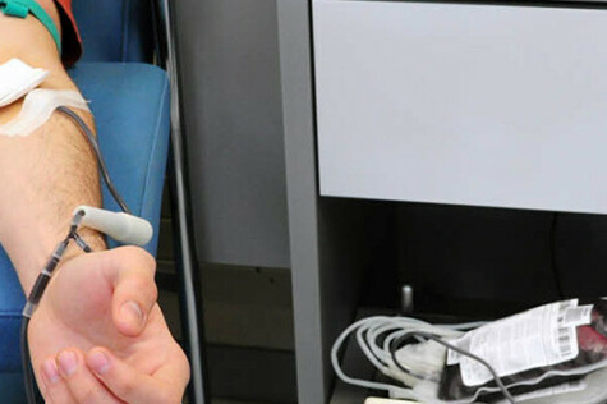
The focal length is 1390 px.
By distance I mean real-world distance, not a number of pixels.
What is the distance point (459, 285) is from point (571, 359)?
25.5 inches

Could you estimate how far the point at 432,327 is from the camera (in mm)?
1568

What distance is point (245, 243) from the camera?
5.37 feet

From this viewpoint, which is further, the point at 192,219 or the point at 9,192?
the point at 192,219

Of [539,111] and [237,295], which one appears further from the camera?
[237,295]

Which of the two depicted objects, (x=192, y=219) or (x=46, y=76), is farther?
(x=192, y=219)

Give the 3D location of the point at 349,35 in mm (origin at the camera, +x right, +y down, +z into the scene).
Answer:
(43, -159, 1338)

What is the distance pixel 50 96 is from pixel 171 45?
29 cm

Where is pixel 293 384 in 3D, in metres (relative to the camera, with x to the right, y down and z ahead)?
(-0.02, 0.28, 2.11)

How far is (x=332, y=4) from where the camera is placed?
133cm

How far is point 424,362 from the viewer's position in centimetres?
151

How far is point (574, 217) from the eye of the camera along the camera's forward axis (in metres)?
1.94

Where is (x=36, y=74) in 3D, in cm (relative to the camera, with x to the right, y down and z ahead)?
(-24, -12, 125)

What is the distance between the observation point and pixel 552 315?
4.70 ft

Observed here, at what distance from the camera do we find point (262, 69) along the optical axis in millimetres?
1528

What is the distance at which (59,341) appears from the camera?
101cm

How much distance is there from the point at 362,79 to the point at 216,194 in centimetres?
32

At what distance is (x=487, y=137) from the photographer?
1.36 metres

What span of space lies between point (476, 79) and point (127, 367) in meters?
0.54

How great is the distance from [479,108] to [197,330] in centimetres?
50

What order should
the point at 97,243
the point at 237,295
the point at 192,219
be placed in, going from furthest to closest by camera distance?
the point at 237,295 > the point at 192,219 > the point at 97,243

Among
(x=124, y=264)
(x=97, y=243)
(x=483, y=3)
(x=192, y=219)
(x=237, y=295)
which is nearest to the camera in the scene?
(x=124, y=264)

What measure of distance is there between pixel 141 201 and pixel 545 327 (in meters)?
0.46
